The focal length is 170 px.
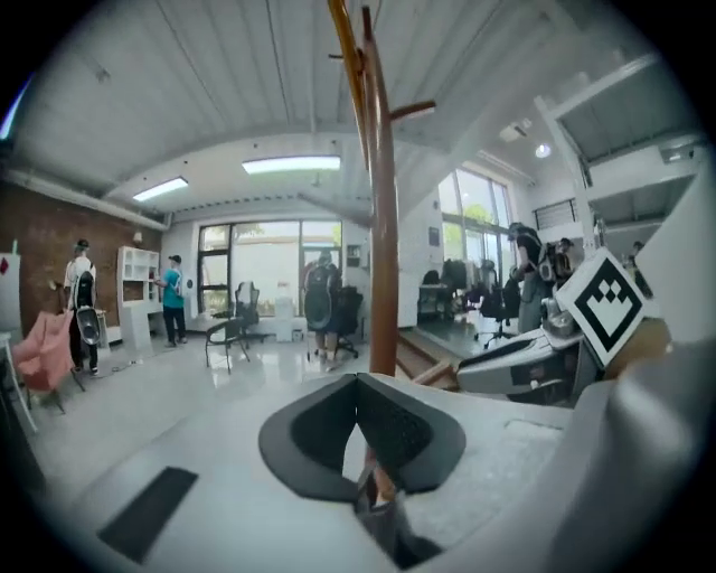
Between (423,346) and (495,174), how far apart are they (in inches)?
261.13

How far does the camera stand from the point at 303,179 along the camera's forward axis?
8.724ft

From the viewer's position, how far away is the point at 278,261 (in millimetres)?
3595

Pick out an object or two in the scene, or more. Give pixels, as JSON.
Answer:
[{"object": "short peg", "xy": [412, 111]}]

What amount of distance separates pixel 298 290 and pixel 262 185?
2.288 m

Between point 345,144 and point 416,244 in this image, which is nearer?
point 345,144

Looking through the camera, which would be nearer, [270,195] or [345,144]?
[345,144]

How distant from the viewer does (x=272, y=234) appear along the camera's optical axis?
3.571 metres

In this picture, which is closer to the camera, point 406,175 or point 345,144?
point 345,144

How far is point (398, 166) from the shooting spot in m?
2.328

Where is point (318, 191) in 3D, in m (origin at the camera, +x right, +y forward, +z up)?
(-0.805, 3.140, 1.963)

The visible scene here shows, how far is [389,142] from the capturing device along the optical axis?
172 mm

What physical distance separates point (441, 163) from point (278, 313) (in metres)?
3.797

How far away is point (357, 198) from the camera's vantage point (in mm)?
3472

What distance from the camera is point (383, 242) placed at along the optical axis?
0.577 feet

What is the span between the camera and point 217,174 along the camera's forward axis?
1.990 m

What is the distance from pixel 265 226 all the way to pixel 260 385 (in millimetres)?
3359

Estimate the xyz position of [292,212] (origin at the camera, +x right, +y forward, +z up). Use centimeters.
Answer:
(-139.7, 331.9, 162.5)
